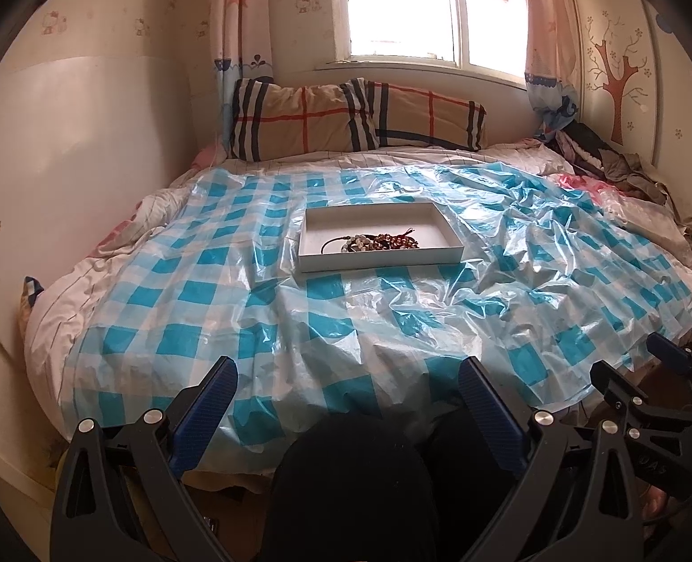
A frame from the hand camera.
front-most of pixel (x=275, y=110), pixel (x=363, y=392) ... pixel (x=363, y=392)
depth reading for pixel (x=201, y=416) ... 7.7 centimetres
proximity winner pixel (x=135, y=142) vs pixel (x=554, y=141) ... pixel (x=135, y=142)
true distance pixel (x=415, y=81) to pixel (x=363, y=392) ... 138.5 centimetres
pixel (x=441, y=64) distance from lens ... 109.8 centimetres
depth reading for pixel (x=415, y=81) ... 105.6 centimetres
